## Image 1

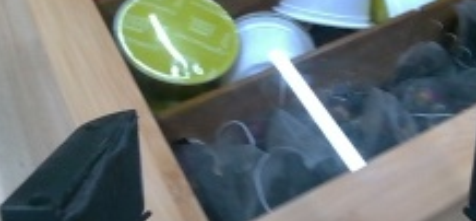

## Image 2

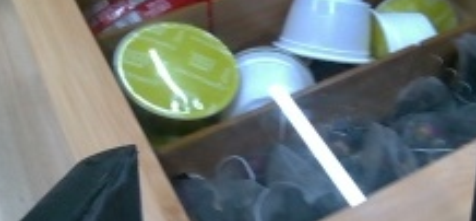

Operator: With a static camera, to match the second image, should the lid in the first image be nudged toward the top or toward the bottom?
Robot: Toward the bottom
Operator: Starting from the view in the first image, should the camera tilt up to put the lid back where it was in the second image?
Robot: Yes
